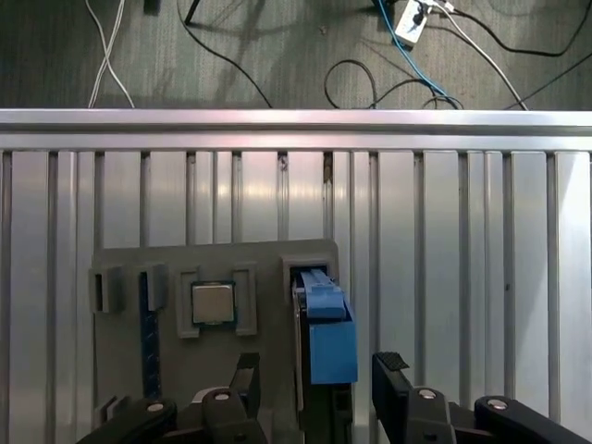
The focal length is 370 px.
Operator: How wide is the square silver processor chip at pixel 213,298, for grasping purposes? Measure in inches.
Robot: 1.3 in.
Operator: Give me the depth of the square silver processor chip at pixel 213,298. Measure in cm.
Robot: 29.6 cm.
